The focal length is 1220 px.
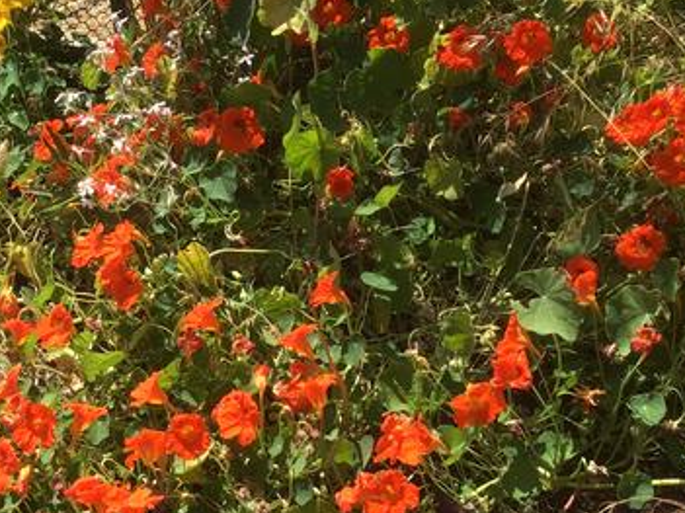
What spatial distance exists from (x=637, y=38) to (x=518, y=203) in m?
0.46

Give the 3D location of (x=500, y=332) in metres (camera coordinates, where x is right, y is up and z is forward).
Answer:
(0.28, -0.13, 2.17)

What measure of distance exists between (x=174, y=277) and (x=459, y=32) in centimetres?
70

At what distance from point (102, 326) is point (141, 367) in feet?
0.39

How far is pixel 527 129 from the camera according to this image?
7.53ft

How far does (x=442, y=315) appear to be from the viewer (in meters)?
2.19

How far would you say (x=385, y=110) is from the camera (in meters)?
2.35

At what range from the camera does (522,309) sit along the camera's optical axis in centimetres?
207

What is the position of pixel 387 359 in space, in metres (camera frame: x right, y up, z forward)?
(0.08, -0.18, 2.18)

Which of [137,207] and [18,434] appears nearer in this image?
[18,434]

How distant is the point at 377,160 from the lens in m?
2.34

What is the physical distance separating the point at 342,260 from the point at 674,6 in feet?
2.96

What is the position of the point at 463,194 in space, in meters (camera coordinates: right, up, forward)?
(0.23, 0.12, 2.30)

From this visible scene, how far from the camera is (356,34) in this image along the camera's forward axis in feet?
7.98

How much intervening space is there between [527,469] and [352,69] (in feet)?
2.85

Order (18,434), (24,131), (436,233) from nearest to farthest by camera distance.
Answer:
(18,434) → (436,233) → (24,131)

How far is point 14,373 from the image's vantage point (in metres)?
2.11

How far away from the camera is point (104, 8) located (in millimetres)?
3188

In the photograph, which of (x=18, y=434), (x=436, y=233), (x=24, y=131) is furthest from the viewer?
(x=24, y=131)

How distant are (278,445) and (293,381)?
0.15 meters

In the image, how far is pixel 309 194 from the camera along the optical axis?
2.48 m

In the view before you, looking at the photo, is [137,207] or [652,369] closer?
[652,369]
